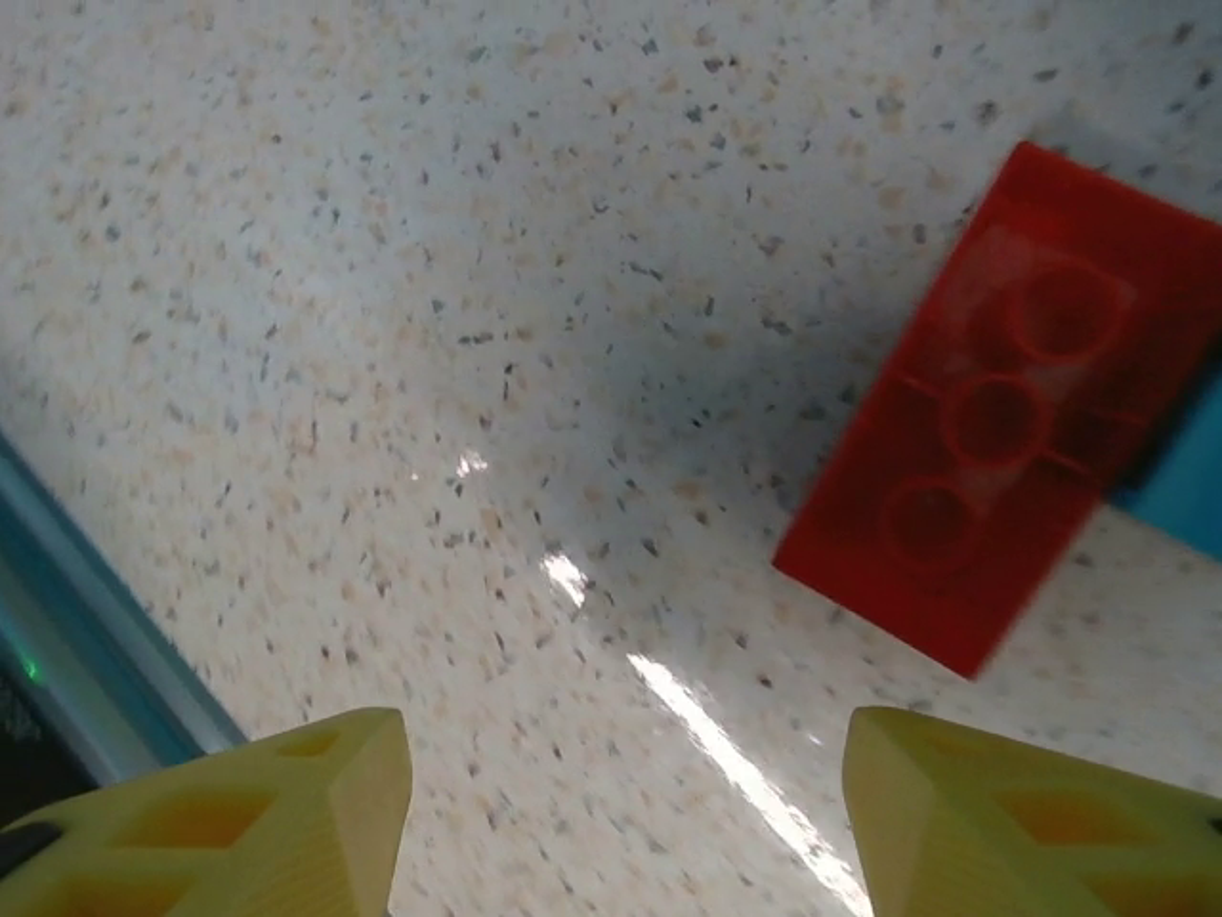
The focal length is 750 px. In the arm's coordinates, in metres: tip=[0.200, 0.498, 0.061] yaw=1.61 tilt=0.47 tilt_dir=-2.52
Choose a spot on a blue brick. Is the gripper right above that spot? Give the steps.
Blue brick: pixel (1188, 480)
Spot straight below the gripper: (688, 641)
Offset right in the image ~ 0.063 m
Offset up in the image ~ 0.033 m
Image right, in the arm's axes = (cos(yaw), sin(yaw)) = (cos(1.61), sin(1.61)) = (-0.039, 0.999)
Image up, in the arm's axes = (-sin(yaw), cos(yaw)) = (-0.999, -0.039)
Move = offset right * image right + offset up * image up = 0.063 * (-0.039, 0.999) + 0.033 * (-0.999, -0.039) = (-0.035, 0.062) m
New position = tip + move = (0.200, 0.498) + (-0.035, 0.062) = (0.165, 0.560) m
Length of the move = sqrt((-0.035)**2 + 0.062**2) = 0.071 m
Lined up (within 0.02 m)? 0.071 >= 0.02, so no
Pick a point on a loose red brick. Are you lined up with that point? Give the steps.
Loose red brick: pixel (993, 488)
Spot straight below the gripper: (688, 641)
Offset right in the image ~ 0.045 m
Offset up in the image ~ 0.030 m
Image right, in the arm's axes = (cos(yaw), sin(yaw)) = (cos(1.61), sin(1.61)) = (-0.039, 0.999)
Image up, in the arm's axes = (-sin(yaw), cos(yaw)) = (-0.999, -0.039)
Move = offset right * image right + offset up * image up = 0.045 * (-0.039, 0.999) + 0.030 * (-0.999, -0.039) = (-0.032, 0.044) m
New position = tip + move = (0.200, 0.498) + (-0.032, 0.044) = (0.168, 0.542) m
Length of the move = sqrt((-0.032)**2 + 0.044**2) = 0.054 m
Lined up (within 0.02 m)? 0.054 >= 0.02, so no
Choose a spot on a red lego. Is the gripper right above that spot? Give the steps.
Red lego: pixel (993, 409)
Spot straight below the gripper: (688, 641)
Offset right in the image ~ 0.045 m
Offset up in the image ~ 0.040 m
Image right, in the arm's axes = (cos(yaw), sin(yaw)) = (cos(1.61), sin(1.61)) = (-0.039, 0.999)
Image up, in the arm's axes = (-sin(yaw), cos(yaw)) = (-0.999, -0.039)
Move = offset right * image right + offset up * image up = 0.045 * (-0.039, 0.999) + 0.040 * (-0.999, -0.039) = (-0.042, 0.043) m
New position = tip + move = (0.200, 0.498) + (-0.042, 0.043) = (0.158, 0.541) m
Length of the move = sqrt((-0.042)**2 + 0.043**2) = 0.060 m
Lined up (within 0.02 m)? 0.060 >= 0.02, so no
